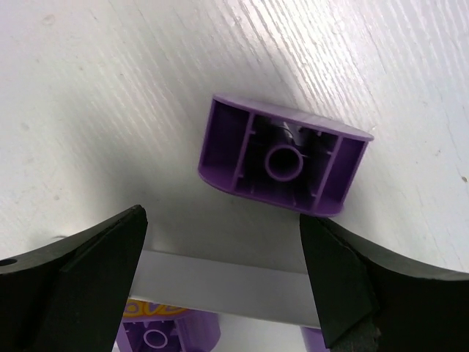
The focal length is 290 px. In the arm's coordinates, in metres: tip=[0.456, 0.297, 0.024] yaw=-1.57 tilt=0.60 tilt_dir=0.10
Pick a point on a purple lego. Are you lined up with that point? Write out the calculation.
Purple lego: at (292, 159)
Where the gripper would land if it went straight down: (223, 209)
Error right in the image ≈ 0.030 m
Error up in the image ≈ 0.035 m
Image right, in the arm's axes = (cos(yaw), sin(yaw)) = (cos(-1.57), sin(-1.57)) = (0.001, -1.000)
Image up, in the arm's axes = (-sin(yaw), cos(yaw)) = (1.000, 0.001)
Move = error right * image right + error up * image up = 0.030 * (0.001, -1.000) + 0.035 * (1.000, 0.001) = (0.035, -0.030) m
Goal = tip + move = (0.456, 0.297) + (0.035, -0.030) = (0.491, 0.267) m
Distance to move = sqrt(0.035^2 + (-0.030)^2) = 0.046 m
Lined up (within 0.02 m)? 0.046 >= 0.02, so no
